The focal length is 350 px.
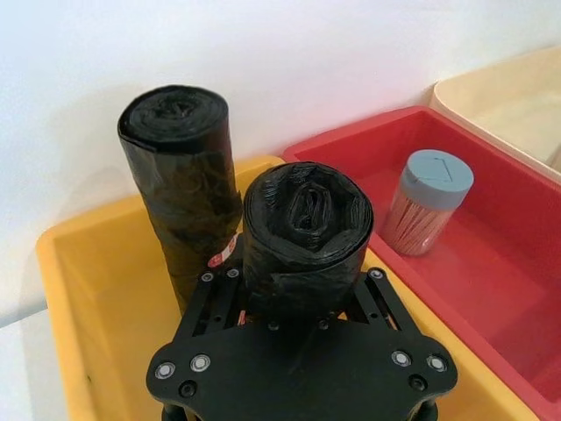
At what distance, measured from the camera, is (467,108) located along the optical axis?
0.455 meters

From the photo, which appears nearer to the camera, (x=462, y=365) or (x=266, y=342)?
(x=266, y=342)

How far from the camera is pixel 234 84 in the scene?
247 millimetres

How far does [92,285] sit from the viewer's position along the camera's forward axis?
26.0 centimetres

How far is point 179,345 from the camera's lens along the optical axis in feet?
0.370

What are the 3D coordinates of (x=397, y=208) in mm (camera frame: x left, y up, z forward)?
(-102, 3, 298)

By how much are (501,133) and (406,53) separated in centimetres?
25.6

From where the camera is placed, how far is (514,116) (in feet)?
1.719

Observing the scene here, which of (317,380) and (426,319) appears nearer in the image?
(317,380)

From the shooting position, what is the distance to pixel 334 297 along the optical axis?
12.6cm

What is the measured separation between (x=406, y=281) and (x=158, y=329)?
17.8 centimetres

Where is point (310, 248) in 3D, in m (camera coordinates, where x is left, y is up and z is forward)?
(-0.011, -0.012, 0.118)

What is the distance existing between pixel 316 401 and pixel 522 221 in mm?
310

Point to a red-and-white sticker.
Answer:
(223,253)

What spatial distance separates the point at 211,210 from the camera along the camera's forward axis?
16.6 centimetres

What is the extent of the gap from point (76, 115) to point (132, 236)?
0.094 meters

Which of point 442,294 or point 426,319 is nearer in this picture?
point 426,319

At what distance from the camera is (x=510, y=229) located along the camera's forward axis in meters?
0.328
